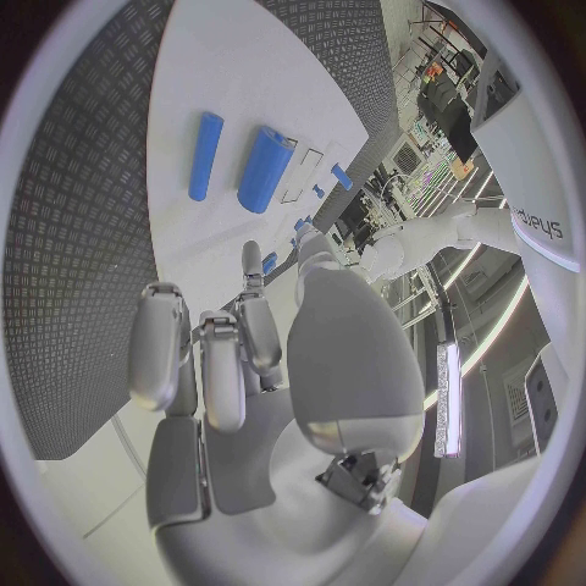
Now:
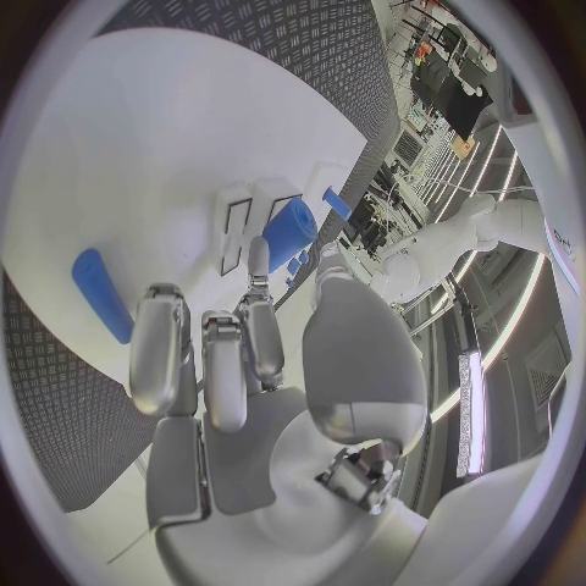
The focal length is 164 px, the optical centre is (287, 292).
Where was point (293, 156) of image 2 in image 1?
[319, 128]
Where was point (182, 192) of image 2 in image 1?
[263, 117]
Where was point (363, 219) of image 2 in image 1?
[356, 218]
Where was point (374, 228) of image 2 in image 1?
[366, 229]
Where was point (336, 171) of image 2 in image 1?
[343, 152]
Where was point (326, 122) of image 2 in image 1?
[342, 112]
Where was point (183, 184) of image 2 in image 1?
[266, 113]
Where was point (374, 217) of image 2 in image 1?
[367, 218]
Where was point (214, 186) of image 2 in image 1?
[278, 124]
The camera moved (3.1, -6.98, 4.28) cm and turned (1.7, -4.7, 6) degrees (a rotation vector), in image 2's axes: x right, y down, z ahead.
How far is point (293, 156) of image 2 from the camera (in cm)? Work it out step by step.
Same point in image 1: (319, 128)
Lens distortion: too large to triangulate
Depth ≈ 11.9 cm
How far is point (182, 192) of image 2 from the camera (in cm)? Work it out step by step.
Same point in image 1: (263, 117)
Lens distortion: too large to triangulate
Depth ≈ 6.8 cm
